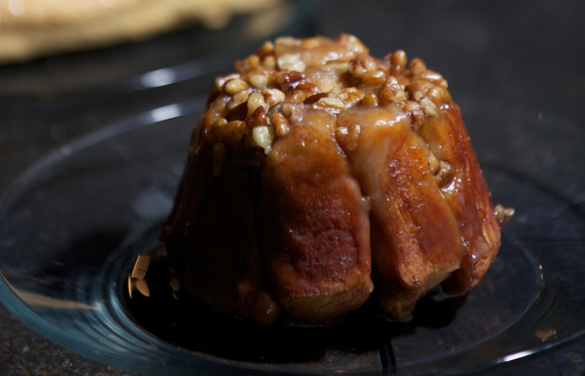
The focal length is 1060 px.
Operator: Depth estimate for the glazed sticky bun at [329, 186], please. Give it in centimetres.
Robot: 29.6 cm, roughly.
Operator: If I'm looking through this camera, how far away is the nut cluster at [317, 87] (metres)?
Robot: The nut cluster at [317, 87] sits about 0.310 m away.
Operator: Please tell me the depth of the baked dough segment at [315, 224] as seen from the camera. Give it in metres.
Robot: It's 0.298 m away.
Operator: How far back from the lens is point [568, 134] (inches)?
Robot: Depth: 15.0 in.
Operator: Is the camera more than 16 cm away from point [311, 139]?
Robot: yes
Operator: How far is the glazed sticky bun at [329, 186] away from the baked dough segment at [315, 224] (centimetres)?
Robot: Roughly 1.1 cm in a straight line.
